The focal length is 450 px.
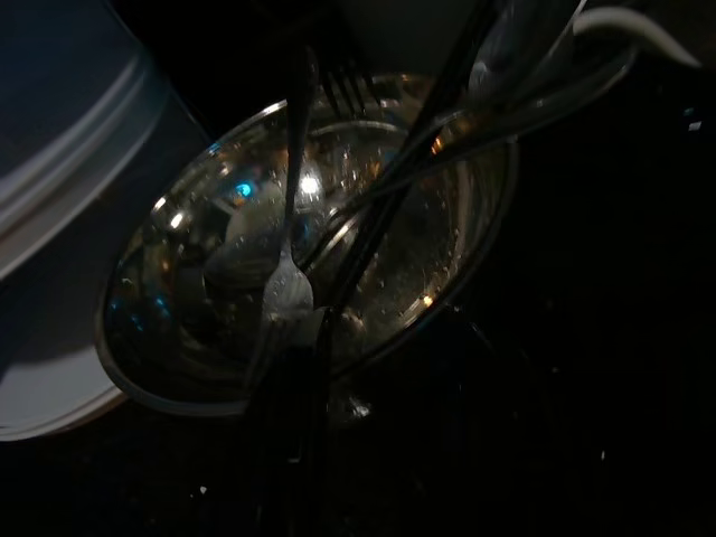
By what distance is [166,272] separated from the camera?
19.7 cm

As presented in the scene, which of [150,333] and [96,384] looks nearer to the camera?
[150,333]

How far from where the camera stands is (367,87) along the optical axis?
19.5cm

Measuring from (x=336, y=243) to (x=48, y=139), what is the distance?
0.14m

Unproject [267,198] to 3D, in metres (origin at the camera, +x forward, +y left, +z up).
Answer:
(0.208, 0.041, 0.034)

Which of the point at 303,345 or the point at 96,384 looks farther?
the point at 96,384

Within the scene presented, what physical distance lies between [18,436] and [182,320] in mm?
152

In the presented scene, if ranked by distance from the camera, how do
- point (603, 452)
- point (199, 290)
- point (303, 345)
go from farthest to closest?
1. point (199, 290)
2. point (603, 452)
3. point (303, 345)

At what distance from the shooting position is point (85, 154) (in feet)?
0.67

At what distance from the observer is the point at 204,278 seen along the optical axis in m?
0.20

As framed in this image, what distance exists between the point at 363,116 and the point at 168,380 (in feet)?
0.43

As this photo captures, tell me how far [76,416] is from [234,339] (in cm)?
13.6

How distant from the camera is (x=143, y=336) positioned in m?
0.17

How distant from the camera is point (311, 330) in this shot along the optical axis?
0.10m

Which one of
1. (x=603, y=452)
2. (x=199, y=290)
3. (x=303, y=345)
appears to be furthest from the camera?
(x=199, y=290)

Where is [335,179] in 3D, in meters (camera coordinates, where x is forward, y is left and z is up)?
(0.195, 0.009, 0.040)

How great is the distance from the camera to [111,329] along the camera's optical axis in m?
0.17

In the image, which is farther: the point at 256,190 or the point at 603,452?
the point at 256,190

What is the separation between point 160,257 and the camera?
199mm

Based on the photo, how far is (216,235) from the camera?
0.676ft

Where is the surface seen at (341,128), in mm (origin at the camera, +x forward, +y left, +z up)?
(200, 6, 64)

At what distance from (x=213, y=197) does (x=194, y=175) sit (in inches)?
0.54

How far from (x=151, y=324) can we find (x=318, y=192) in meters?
0.09
